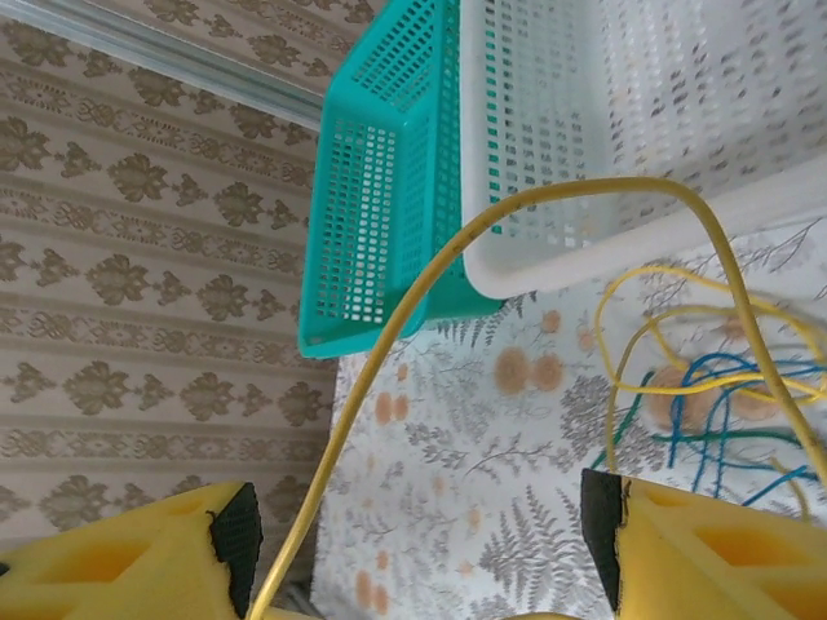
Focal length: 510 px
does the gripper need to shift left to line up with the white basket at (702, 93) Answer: No.
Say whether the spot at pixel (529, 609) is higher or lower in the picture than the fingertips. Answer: Lower.
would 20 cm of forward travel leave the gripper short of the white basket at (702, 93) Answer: Yes.
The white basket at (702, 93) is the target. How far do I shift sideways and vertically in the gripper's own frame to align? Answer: Right by 17.8 cm and up by 6.2 cm.
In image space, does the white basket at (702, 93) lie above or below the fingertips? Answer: Above.
